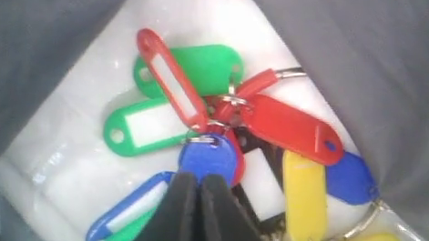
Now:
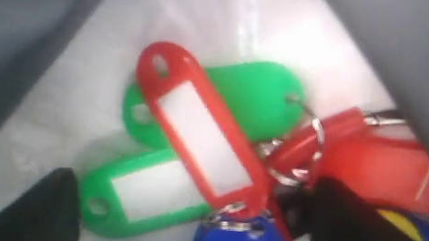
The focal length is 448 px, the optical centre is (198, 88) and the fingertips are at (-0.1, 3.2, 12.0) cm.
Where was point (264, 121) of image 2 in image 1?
[213, 84]
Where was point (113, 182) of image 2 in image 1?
[127, 119]
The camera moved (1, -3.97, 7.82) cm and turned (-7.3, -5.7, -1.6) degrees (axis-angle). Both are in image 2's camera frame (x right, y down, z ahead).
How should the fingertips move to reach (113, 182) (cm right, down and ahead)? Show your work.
In image 1: (127, 119)
Lens distortion: small
Without the rotation = (127, 119) rotated by (7.3, 5.7, 1.6) degrees = (172, 60)
Parallax in y = 60 - 182 = -122 px
Pixels from centre = 60 - 88 = -28 px
Depth = (focal length * move down - pixels from centre * move ahead) / parallax = (448 * (-3.97) - (-28) * 7.82) / (-122) = (-1778.56 - (-218.96)) / (-122) = -1559.6 / (-122) = 12.8 cm
Right of the camera = (x - centre x) * depth / focal length = (113 - 198) * 12.8 / 448 = -2.4 cm
Down from the camera = (y - centre y) * depth / focal length = (182 - 88) * 12.8 / 448 = 2.7 cm
From the fingertips = (right, down, depth) - fingertips = (-2.4, 2.7, 12.8) - (-0.1, 3.2, 12.0) = (-2.3, -0.5, 0.8) cm
Between the fingers? maybe
